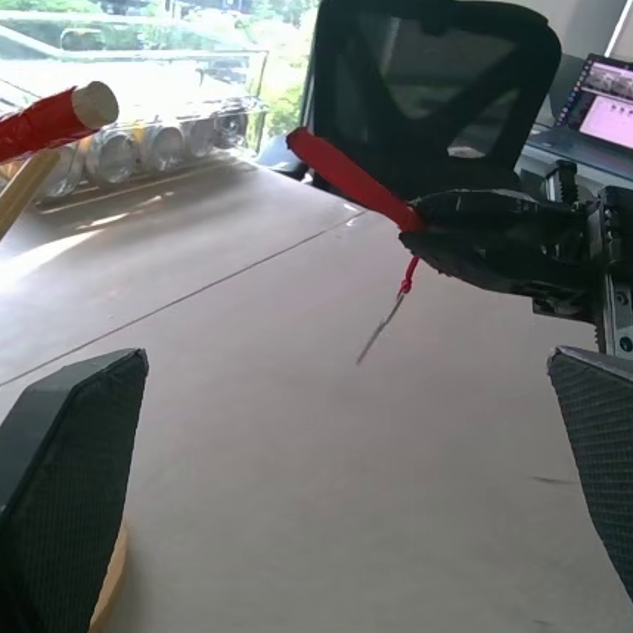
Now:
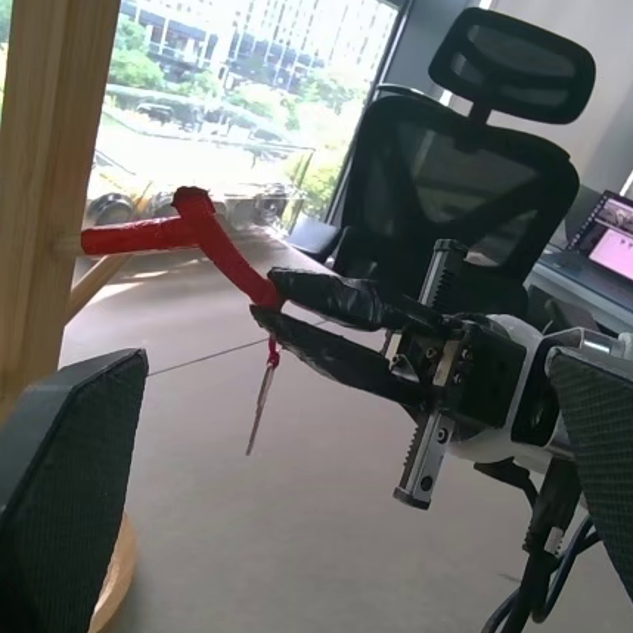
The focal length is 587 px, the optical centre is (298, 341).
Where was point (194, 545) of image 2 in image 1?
[192, 505]
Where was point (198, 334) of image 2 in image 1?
[170, 274]
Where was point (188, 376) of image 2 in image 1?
[164, 322]
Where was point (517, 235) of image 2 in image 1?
[500, 120]
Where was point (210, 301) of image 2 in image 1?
[183, 237]
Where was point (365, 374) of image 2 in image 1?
moved
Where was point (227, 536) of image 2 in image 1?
[229, 488]
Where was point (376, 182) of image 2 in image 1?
[344, 85]
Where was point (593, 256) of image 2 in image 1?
[584, 128]
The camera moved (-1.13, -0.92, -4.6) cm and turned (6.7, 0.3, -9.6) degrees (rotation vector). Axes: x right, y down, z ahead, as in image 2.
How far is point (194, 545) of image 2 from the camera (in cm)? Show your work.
In image 1: (192, 505)
Lens distortion: small
Corrected for the turn = (192, 505) rotated by (-6.7, -0.3, 9.6) degrees = (152, 560)
Disparity in x = 152 - 194 = -42 px
Pixels from centre = 152 - 298 = -146 px
Depth = (focal length * move right - pixels from centre * move ahead) / disparity = (587 * (-1.13) - (-146) * (-4.6)) / (-42) = (-663.31 - 671.6) / (-42) = -1334.91 / (-42) = 31.8 cm
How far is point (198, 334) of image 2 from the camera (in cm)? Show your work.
In image 1: (170, 274)
Lens distortion: small
Corrected for the turn = (170, 274) rotated by (-6.7, -0.3, 9.6) degrees = (175, 322)
Disparity in x = 175 - 198 = -23 px
Pixels from centre = 175 - 298 = -123 px
Depth = (focal length * move right - pixels from centre * move ahead) / disparity = (587 * (-1.13) - (-123) * (-4.6)) / (-23) = (-663.31 - 565.8) / (-23) = -1229.11 / (-23) = 53.4 cm
